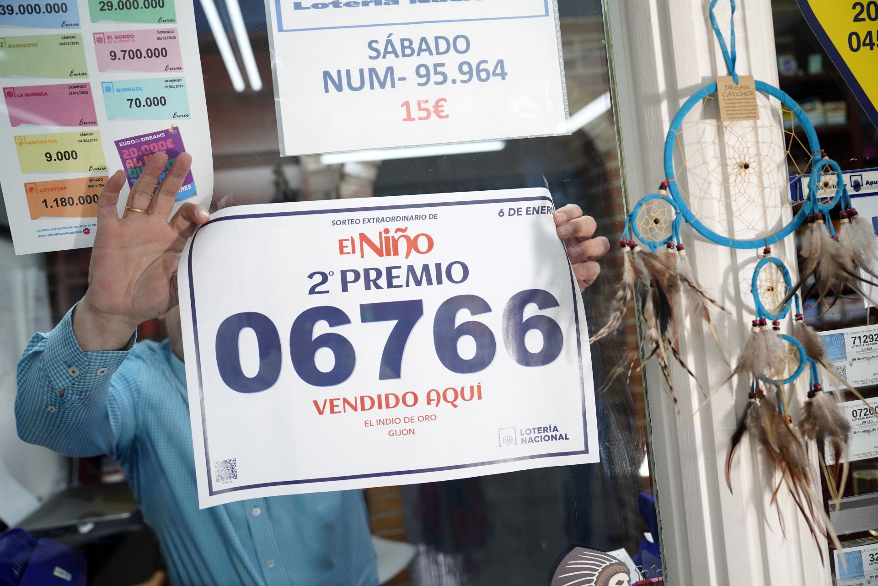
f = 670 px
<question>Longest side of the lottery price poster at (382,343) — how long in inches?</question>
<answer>~16.3 inches.</answer>
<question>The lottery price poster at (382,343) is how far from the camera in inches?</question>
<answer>~27.4 inches.</answer>
